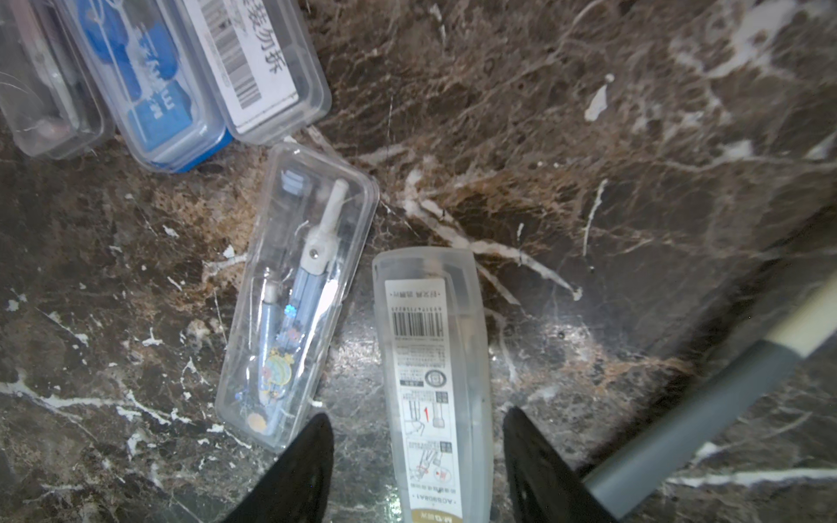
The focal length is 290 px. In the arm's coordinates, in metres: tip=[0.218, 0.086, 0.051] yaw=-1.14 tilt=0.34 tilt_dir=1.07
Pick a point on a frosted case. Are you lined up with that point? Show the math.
Frosted case: at (434, 340)
Spot straight below the gripper: (431, 381)
Offset right in the picture ≈ 0.001 m
Offset up in the picture ≈ 0.017 m
Picture right, in the arm's axes = (cos(yaw), sin(yaw)) = (cos(-1.14), sin(-1.14)) = (0.418, -0.909)
Picture up, in the arm's axes = (-sin(yaw), cos(yaw)) = (0.909, 0.418)
Move = offset right · picture right + offset up · picture up = 0.001 · (0.418, -0.909) + 0.017 · (0.909, 0.418) = (0.016, 0.006) m
Goal = tip + move = (0.218, 0.086) + (0.016, 0.006) = (0.234, 0.092) m
Distance to move = √(0.016² + 0.006²) = 0.017 m
Lined up (within 0.02 m)? 0.017 < 0.02, so yes
